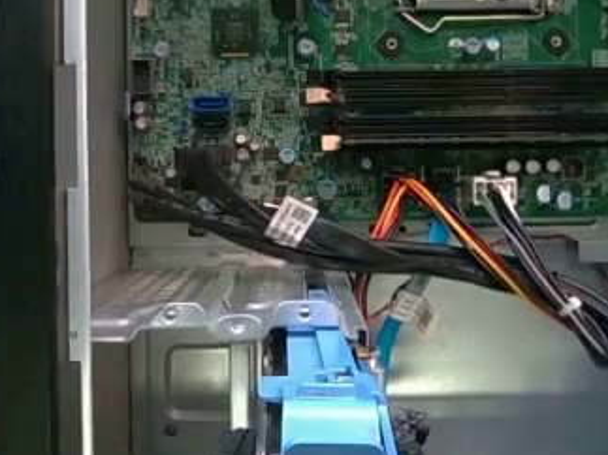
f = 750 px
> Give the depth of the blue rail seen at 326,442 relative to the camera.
123 mm
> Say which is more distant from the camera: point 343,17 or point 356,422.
Point 343,17
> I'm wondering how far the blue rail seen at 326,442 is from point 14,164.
107 mm
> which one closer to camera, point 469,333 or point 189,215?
Point 189,215
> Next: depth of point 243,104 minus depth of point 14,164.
155 mm
